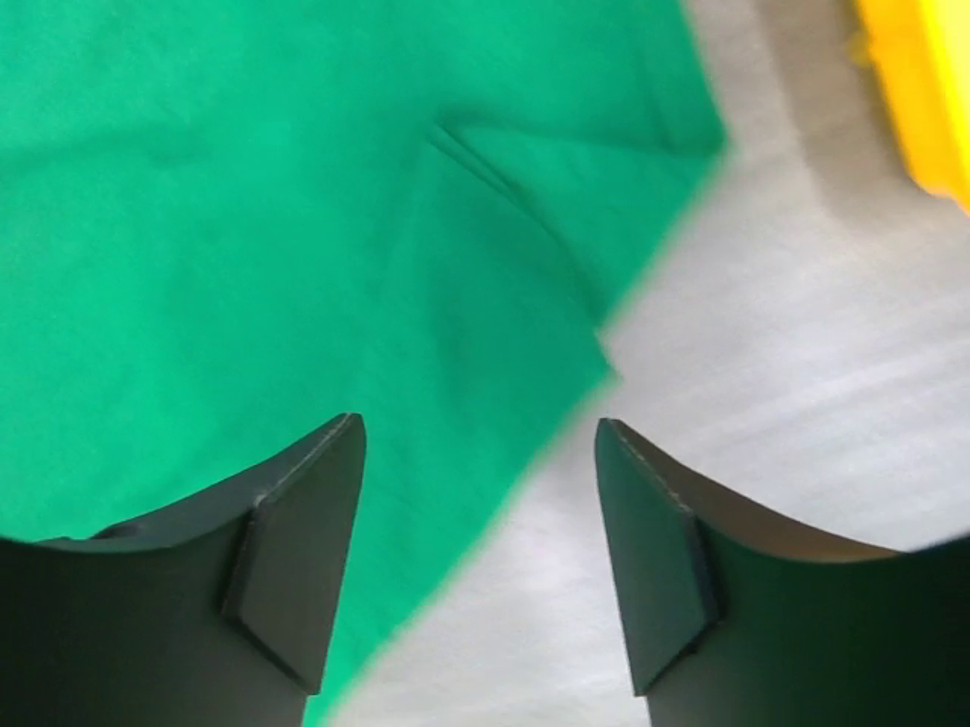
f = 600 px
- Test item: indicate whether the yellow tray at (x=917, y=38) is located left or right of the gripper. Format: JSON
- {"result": "right"}
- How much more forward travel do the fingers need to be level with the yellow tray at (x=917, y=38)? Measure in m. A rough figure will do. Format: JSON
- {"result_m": 0.07}
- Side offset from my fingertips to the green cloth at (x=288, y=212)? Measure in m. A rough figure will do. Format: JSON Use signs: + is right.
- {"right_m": -0.08}
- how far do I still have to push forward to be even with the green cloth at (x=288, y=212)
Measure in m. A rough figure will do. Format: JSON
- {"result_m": 0.11}
